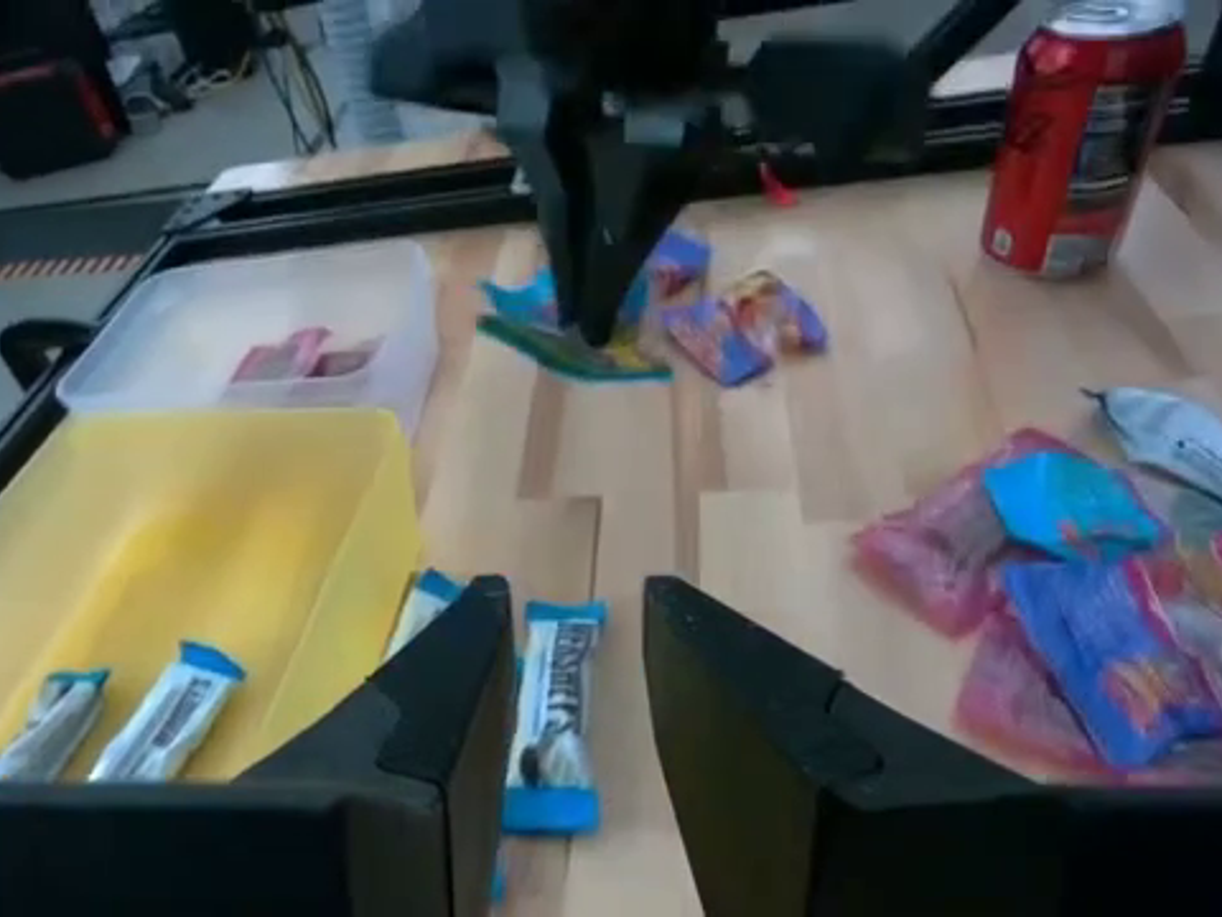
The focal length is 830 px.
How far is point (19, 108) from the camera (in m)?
3.48
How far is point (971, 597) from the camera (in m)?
0.31
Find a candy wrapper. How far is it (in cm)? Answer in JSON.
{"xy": [551, 801], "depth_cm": 27.4}
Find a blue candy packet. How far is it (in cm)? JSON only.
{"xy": [1088, 602], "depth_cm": 28.1}
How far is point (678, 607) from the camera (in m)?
0.10
